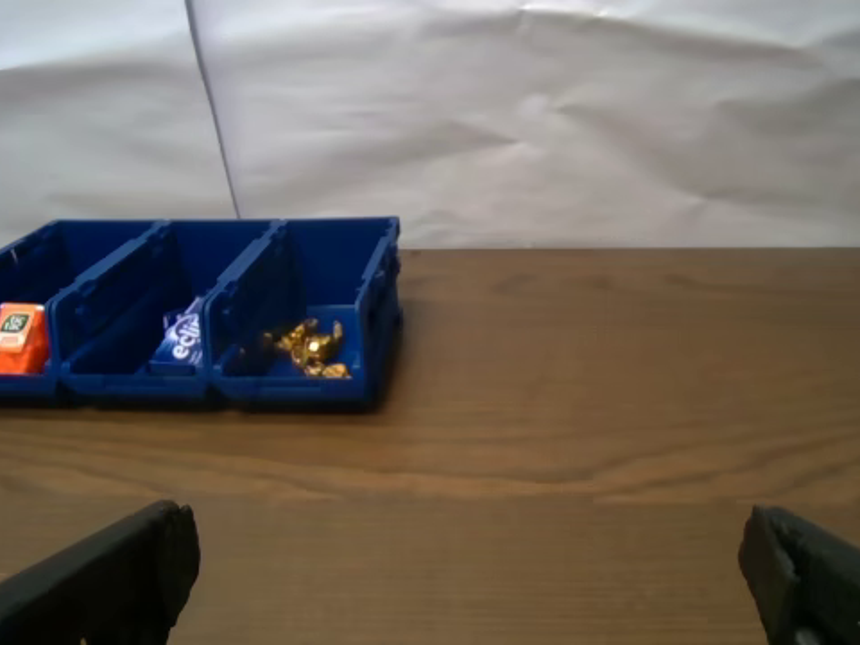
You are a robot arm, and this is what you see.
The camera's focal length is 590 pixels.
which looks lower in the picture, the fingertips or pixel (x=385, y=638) Pixel (x=385, y=638).
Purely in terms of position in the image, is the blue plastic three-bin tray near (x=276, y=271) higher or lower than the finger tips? Higher.
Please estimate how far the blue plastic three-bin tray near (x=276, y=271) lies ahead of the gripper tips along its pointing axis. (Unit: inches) 13.2 in.
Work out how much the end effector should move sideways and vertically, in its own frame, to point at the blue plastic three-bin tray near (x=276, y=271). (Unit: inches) 6.2 in to the left; 3.9 in down.
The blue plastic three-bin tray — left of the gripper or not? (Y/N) Y.
